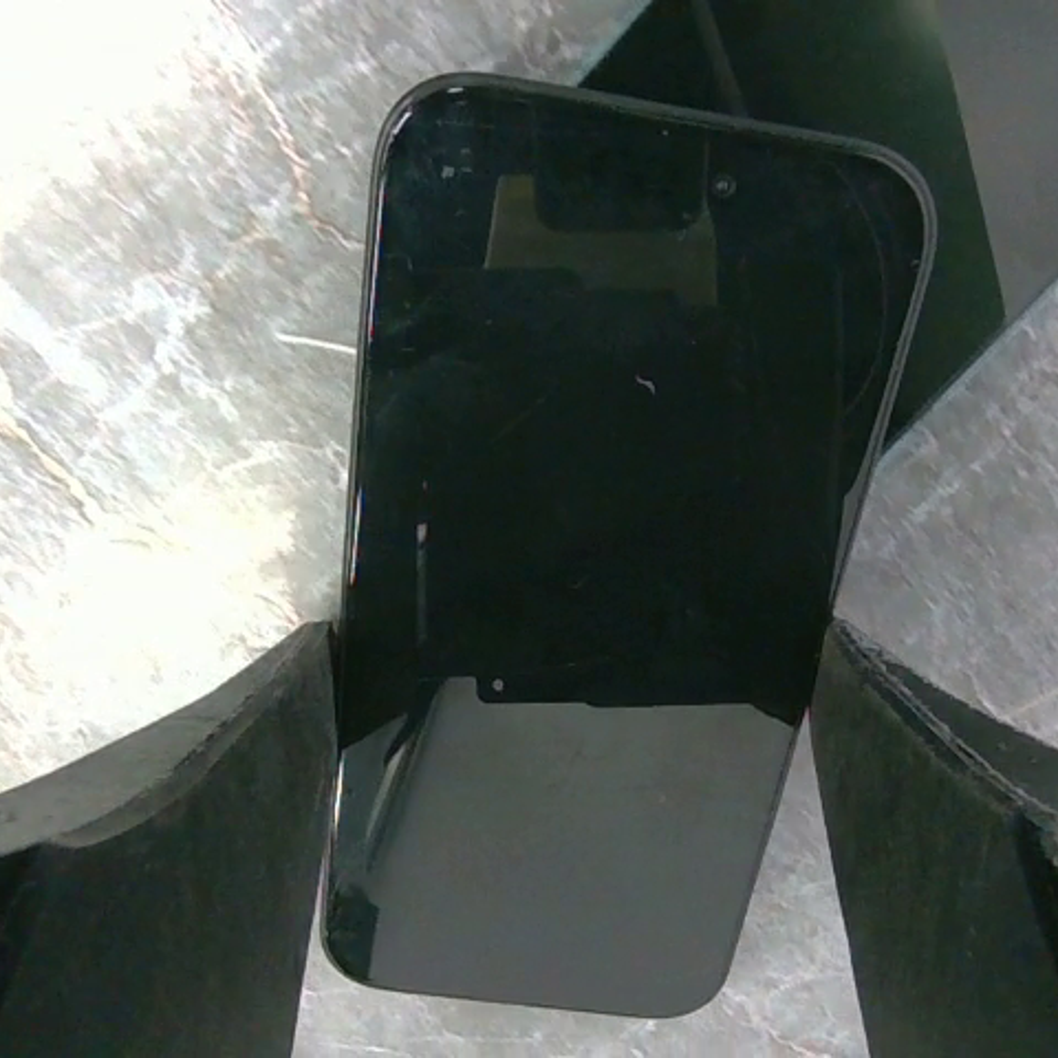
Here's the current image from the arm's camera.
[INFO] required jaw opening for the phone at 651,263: 2.7 in.
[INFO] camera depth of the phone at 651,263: 4.7 in.
